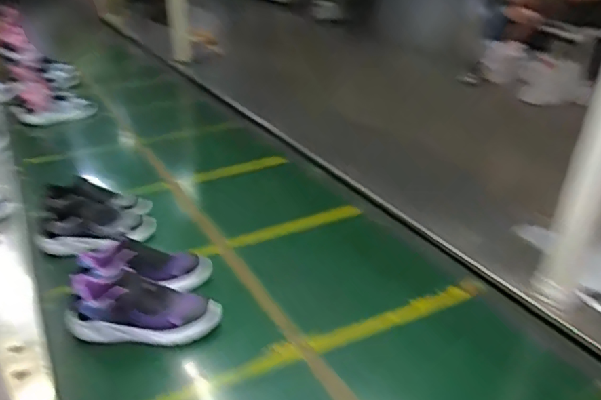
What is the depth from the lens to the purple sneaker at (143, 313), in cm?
87.5
